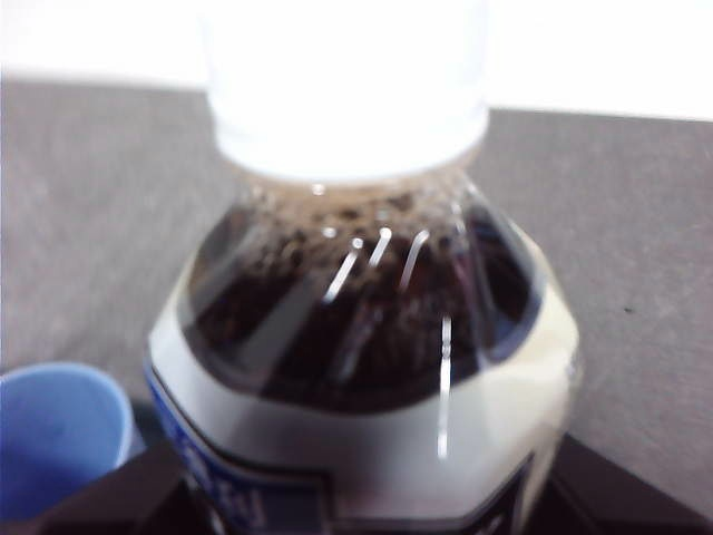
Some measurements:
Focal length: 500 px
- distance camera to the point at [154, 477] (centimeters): 8
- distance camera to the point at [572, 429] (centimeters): 30
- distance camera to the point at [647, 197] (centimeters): 45
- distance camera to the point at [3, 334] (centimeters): 36
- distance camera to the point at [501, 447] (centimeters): 8
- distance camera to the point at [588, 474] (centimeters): 8
